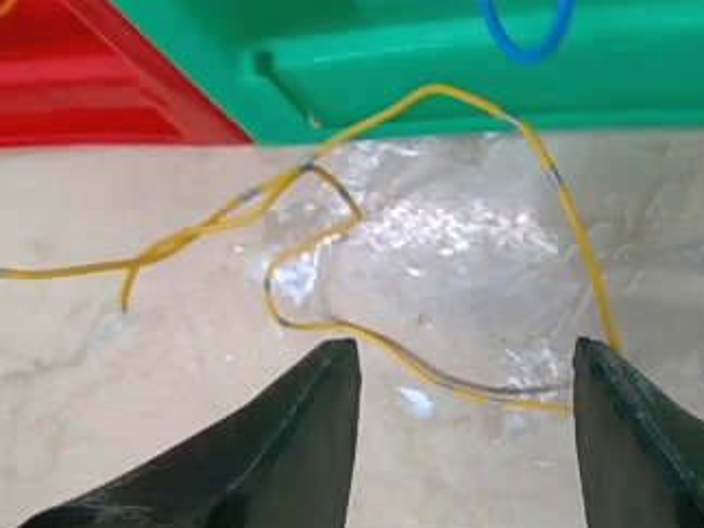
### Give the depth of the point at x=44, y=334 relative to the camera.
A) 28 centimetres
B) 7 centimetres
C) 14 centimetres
A

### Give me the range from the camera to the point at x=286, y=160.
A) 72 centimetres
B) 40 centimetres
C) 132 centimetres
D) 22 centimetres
D

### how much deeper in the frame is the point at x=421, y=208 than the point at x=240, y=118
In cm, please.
3 centimetres

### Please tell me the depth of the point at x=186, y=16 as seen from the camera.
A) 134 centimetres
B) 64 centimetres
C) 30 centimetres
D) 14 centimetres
D

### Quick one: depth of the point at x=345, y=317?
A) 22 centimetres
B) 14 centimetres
A

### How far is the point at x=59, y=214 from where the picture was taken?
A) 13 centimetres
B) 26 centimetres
B

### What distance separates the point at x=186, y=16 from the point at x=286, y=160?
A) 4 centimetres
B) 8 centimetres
B

